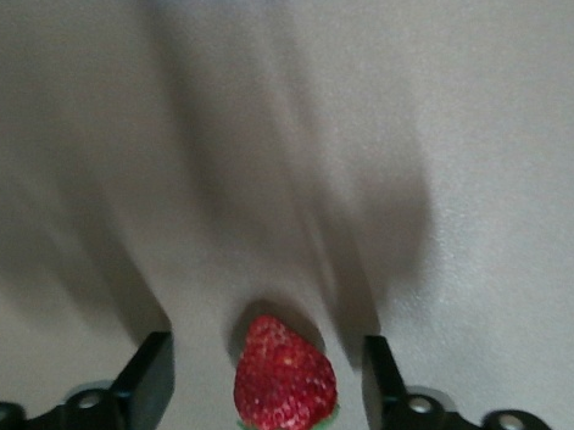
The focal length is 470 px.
Q: Could you check if the surface at (x=105, y=241) is closer to the camera than 0.083 m? Answer yes or no.
A: No
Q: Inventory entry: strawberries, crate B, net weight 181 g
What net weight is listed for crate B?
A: 181 g
Q: distance between the red strawberry at (x=283, y=390) and the surface at (x=6, y=385), in m? Round it.
A: 0.10 m
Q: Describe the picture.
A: A red strawberry lies on a plain pale surface between two black gripper fingers, with shadows cast across the surface.
Q: i need the depth for the red strawberry at (x=283, y=390)
I need it in m. Round it.
A: 0.13 m
Q: Work out how far the surface at (x=6, y=385) is from the camera's viewpoint. I need it in m. Round it.
A: 0.16 m
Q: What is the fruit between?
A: the two black gripper fingers
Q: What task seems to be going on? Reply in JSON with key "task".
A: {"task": "picking up a strawberry with a gripper"}
